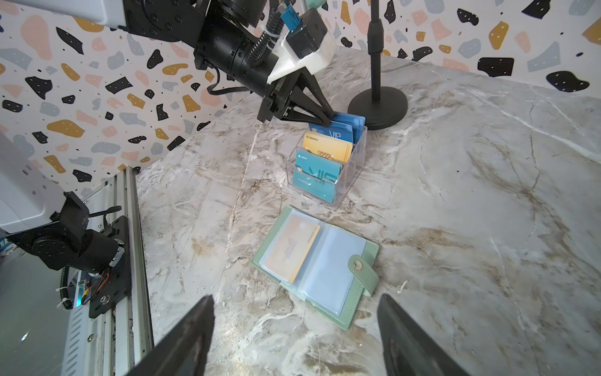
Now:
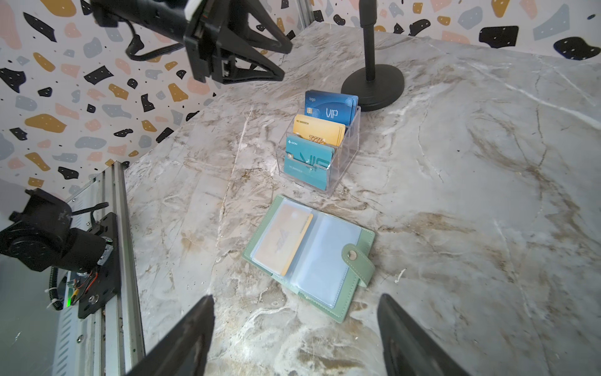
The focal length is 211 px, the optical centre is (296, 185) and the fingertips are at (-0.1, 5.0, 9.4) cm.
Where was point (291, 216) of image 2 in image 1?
[299, 226]
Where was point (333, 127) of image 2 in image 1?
[341, 145]
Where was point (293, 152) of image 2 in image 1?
[302, 166]
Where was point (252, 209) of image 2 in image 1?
[261, 218]
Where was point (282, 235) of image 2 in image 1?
[290, 244]
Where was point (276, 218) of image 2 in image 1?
[284, 228]
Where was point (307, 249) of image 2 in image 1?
[314, 258]
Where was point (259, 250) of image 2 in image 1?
[267, 257]
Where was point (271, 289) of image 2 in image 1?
[279, 295]
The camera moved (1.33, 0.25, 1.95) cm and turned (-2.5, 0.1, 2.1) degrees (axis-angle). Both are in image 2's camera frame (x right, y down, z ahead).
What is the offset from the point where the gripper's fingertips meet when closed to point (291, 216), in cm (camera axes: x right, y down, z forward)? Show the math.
In image 1: (299, 226)
Lens distortion: small
Corrected for the turn = (299, 226) rotated by (2.5, -0.1, -2.1) degrees = (300, 216)
Shift in x = 300 - 291 = 9 px, too small to triangulate
Estimated depth ≈ 30.6 cm
Right of the camera ≈ -0.7 cm
Down from the camera ≈ 4.1 cm
Offset = (right, down, depth) - fingertips = (-0.7, 4.1, 30.6) - (-0.1, 5.0, 9.4) = (-0.6, -0.9, 21.2) cm
Between the fingers? no
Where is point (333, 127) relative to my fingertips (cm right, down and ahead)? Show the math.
In image 1: (341, 145)
Lens distortion: small
Corrected for the turn = (341, 145) rotated by (2.5, -0.1, -2.1) degrees = (339, 134)
Shift in y = 134 - 127 = 7 px, too small to triangulate
Estimated depth ≈ 30.3 cm
Right of the camera ≈ 5.3 cm
Down from the camera ≈ -7.7 cm
Offset = (right, down, depth) - fingertips = (5.3, -7.7, 30.3) - (-0.1, 5.0, 9.4) = (5.4, -12.7, 20.9) cm
Between the fingers? no
